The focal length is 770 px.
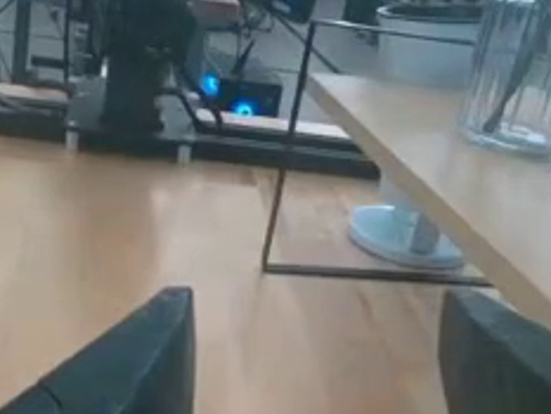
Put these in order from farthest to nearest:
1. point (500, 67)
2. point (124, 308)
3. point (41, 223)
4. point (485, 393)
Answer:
point (41, 223)
point (124, 308)
point (500, 67)
point (485, 393)

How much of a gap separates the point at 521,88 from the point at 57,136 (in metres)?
0.470

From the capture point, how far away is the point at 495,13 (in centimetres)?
38.8

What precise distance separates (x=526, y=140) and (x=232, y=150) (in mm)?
406

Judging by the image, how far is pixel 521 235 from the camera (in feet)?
0.929

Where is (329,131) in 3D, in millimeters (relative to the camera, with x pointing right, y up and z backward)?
(59, 84, -845)

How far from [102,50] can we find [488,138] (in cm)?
41.9

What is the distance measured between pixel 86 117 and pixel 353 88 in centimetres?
32.2

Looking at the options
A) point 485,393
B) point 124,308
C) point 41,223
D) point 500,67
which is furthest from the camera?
point 41,223

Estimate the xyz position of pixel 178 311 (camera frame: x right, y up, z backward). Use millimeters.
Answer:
(-13, -13, -98)

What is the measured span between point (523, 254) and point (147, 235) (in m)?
0.349

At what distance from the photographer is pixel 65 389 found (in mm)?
73

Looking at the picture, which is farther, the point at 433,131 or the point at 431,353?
the point at 431,353

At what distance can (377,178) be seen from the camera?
2.580 ft

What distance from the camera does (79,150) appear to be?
2.302 ft

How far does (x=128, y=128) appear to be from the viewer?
2.339ft

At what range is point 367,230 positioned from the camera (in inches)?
24.86

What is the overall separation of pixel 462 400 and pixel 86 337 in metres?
0.356

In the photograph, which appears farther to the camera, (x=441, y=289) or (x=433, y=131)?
(x=441, y=289)

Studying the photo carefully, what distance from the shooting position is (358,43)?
51.0 centimetres

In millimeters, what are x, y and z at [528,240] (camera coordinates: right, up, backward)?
(91, -12, -279)

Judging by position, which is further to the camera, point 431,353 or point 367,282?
point 367,282

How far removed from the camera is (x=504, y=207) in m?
0.309
